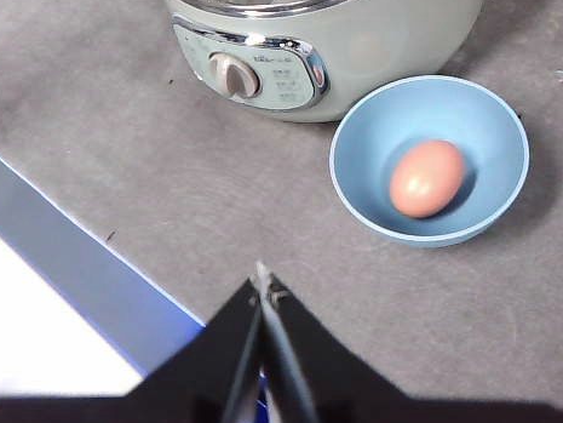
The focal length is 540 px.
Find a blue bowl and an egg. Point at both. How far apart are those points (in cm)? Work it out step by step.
Blue bowl: pixel (412, 110), depth ≈ 38.7 cm
Egg: pixel (428, 175), depth ≈ 35.7 cm
Gap across the image ≈ 4.6 cm
Depth gap = 38.7 - 35.7 = 3.0 cm
Distance = √(gap across the image² + depth gap²) = √(4.6² + 3.0²) = 5.5 cm
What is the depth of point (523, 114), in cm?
40.3
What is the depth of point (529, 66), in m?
0.42
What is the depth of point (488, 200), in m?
0.35
